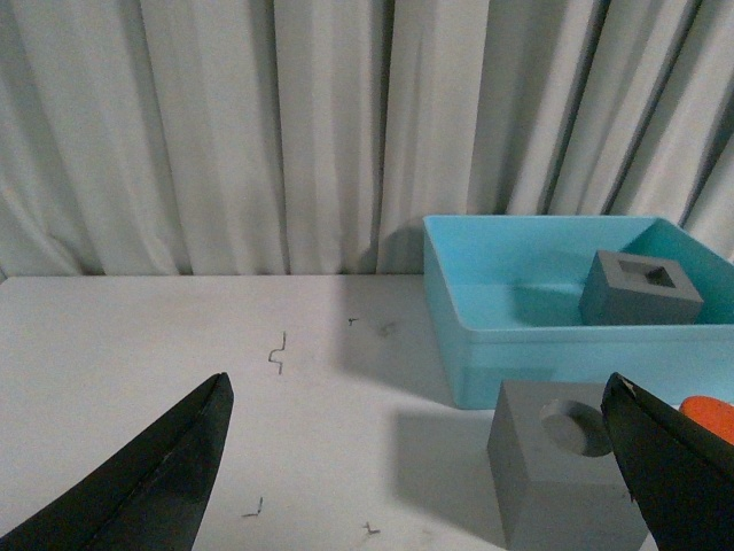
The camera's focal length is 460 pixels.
How far off is the square-recess gray cube located at (631, 289) from the hand's fingertips, in cm?
Answer:
45.0
